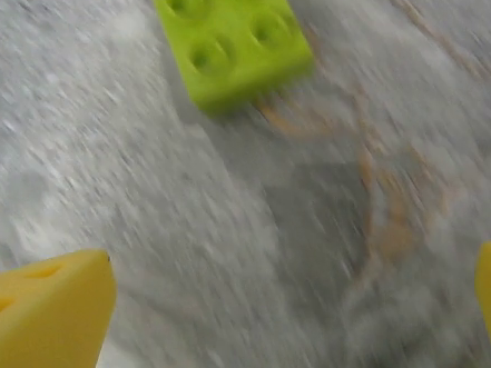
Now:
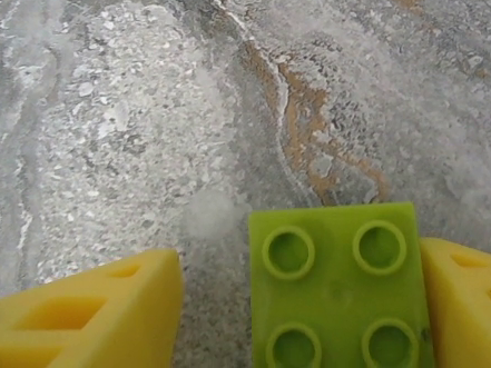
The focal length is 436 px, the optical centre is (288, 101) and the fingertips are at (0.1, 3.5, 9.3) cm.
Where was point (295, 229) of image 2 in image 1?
out of view
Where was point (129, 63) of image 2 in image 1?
out of view
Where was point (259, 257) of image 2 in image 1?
[168, 13]
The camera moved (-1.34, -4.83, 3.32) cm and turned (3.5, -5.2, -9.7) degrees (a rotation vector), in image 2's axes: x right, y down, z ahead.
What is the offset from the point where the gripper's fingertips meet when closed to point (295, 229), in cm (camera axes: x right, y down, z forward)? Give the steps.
In image 1: out of view, so can't triangulate
Depth by eye ≈ 7.9 cm
Right of the camera = (x - centre x) * depth / focal length = (295 - 288) * 7.9 / 436 = 0.1 cm
Down from the camera = (y - centre y) * depth / focal length = (229 - 101) * 7.9 / 436 = 2.3 cm
Offset = (right, down, depth) - fingertips = (0.1, 2.3, 7.9) - (0.1, 3.5, 9.3) = (0.0, -1.2, -1.4) cm
Is that point where the fingertips would close? maybe
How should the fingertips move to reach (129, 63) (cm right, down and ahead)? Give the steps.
In image 1: out of view, so can't triangulate
Depth by eye ≈ 11.5 cm
Right of the camera = (x - centre x) * depth / focal length = (129 - 288) * 11.5 / 436 = -4.2 cm
Down from the camera = (y - centre y) * depth / focal length = (63 - 101) * 11.5 / 436 = -1.0 cm
Offset = (right, down, depth) - fingertips = (-4.2, -1.0, 11.5) - (0.1, 3.5, 9.3) = (-4.3, -4.5, 2.2) cm
Is that point where the fingertips would close? no
